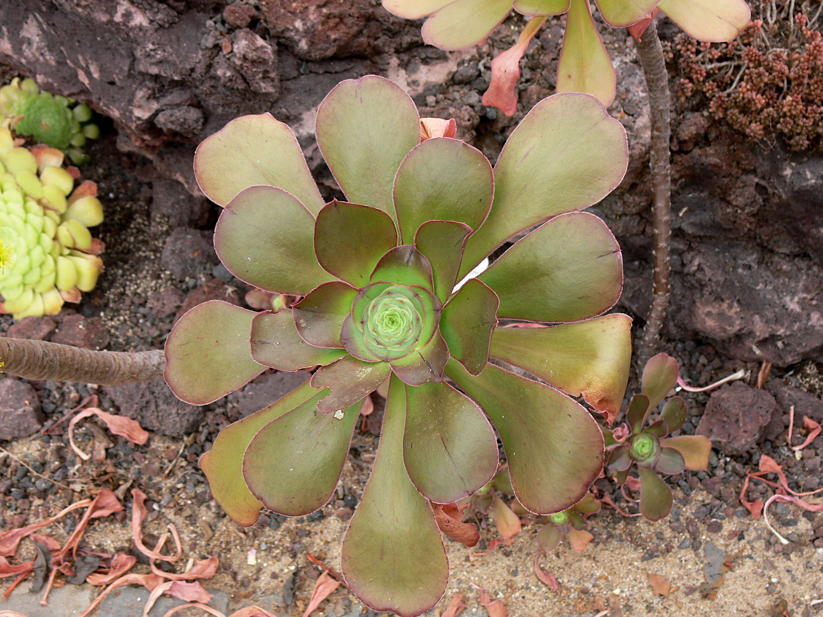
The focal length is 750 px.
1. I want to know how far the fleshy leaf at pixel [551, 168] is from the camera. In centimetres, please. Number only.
32.4
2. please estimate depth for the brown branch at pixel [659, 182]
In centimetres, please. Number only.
40.3
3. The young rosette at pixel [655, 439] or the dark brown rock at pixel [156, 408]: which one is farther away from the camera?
dark brown rock
